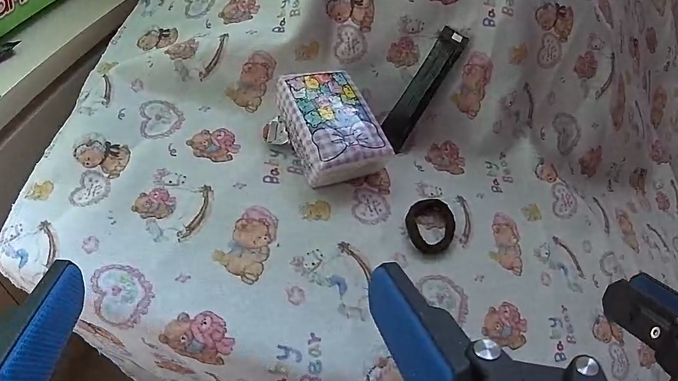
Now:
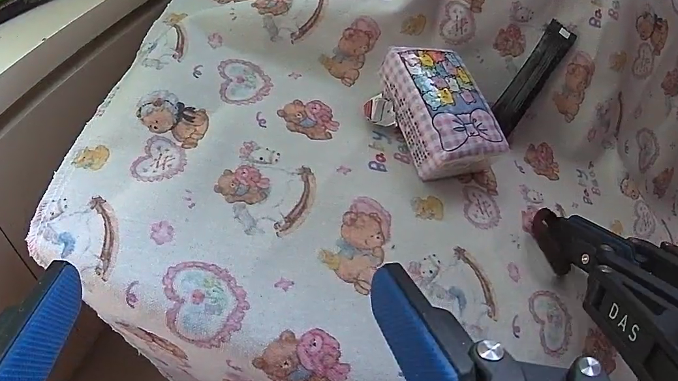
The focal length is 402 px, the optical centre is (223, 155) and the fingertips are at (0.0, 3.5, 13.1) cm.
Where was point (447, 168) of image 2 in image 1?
[330, 176]
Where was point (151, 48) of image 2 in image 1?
[86, 97]
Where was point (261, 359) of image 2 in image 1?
[164, 335]
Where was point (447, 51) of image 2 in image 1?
[336, 71]
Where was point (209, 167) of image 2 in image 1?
[128, 192]
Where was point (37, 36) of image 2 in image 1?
out of view
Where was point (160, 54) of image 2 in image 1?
[91, 102]
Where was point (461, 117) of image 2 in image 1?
[340, 130]
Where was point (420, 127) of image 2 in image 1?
[303, 143]
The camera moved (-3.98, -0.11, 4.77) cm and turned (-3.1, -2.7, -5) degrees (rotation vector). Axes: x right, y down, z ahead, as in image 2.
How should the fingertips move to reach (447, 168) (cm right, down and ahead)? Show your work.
Same point in image 1: (330, 176)
Lens distortion: too large to triangulate
Depth by eye ≈ 18.0 cm
Right of the camera ≈ 11.3 cm
Down from the camera ≈ 0.7 cm
From the fingertips = (right, down, depth) − fingertips = (11.3, 0.7, 18.0) − (0.0, 3.5, 13.1) = (11.3, -2.8, 4.9) cm
Is that point where the fingertips would close? no
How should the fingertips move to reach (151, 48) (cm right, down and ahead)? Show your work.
Same point in image 1: (86, 97)
Lens distortion: too large to triangulate
Depth by eye ≈ 23.4 cm
Right of the camera ≈ -4.3 cm
Down from the camera ≈ -6.5 cm
From the fingertips = (right, down, depth) − fingertips = (-4.3, -6.5, 23.4) − (0.0, 3.5, 13.1) = (-4.3, -10.0, 10.3) cm
Is that point where the fingertips would close? no
